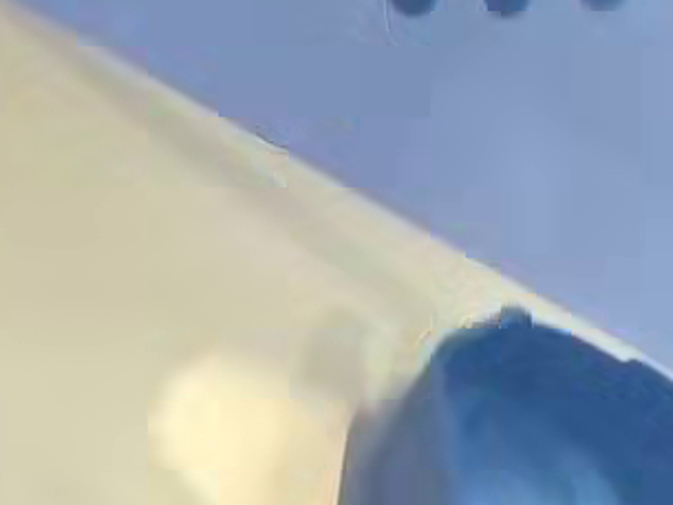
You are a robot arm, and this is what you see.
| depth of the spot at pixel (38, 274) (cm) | 16 |
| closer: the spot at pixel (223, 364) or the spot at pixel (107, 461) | spot at pixel (107, 461) |
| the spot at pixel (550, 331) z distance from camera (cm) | 16 |
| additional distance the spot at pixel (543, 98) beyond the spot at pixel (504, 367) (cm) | 47 |
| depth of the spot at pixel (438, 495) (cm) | 9 |
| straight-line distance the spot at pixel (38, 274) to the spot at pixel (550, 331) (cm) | 11 |
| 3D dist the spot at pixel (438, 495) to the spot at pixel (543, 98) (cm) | 56 |
